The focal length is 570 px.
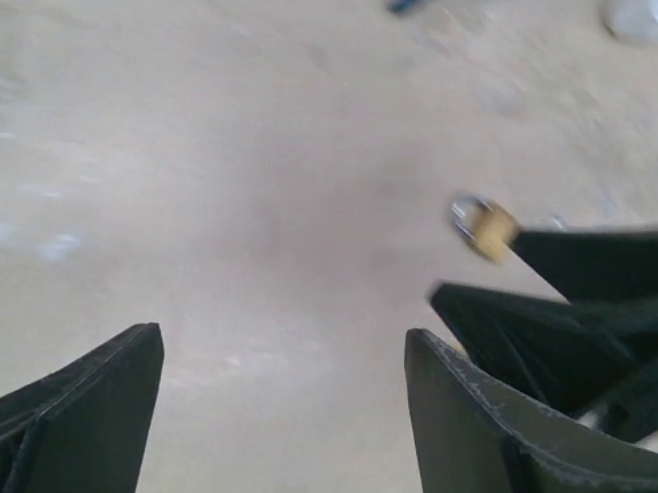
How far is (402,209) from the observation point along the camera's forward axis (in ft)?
1.316

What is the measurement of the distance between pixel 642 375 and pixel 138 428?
6.31 inches

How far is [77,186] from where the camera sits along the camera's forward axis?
302 mm

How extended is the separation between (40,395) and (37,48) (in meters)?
0.249

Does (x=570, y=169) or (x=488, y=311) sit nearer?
(x=488, y=311)

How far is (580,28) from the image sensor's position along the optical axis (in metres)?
0.457

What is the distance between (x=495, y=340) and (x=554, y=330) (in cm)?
3.2

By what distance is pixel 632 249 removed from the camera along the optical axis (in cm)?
27.7

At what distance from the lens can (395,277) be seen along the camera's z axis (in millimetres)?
406

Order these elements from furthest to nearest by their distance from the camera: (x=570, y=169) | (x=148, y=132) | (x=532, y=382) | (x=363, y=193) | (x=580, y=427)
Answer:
(x=570, y=169) > (x=363, y=193) > (x=148, y=132) > (x=532, y=382) > (x=580, y=427)

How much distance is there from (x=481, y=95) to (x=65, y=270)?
1.004 ft

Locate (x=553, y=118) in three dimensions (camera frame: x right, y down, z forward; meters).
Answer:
(0.178, -0.101, 0.457)

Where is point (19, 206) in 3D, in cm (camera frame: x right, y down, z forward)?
(-16.1, -2.1, 29.0)

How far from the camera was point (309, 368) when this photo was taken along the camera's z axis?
38.3cm

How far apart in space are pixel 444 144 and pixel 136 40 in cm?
21.8

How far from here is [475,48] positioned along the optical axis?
1.353 ft

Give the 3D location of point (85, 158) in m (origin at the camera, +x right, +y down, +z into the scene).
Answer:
(-0.131, -0.047, 0.302)

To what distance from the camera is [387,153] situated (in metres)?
0.390

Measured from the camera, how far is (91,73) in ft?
0.978

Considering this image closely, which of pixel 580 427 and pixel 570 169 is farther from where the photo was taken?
pixel 570 169

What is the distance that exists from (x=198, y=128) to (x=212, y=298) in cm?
10.1

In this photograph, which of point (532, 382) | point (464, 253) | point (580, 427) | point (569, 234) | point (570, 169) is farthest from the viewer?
point (570, 169)

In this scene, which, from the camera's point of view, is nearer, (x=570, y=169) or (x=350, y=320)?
(x=350, y=320)
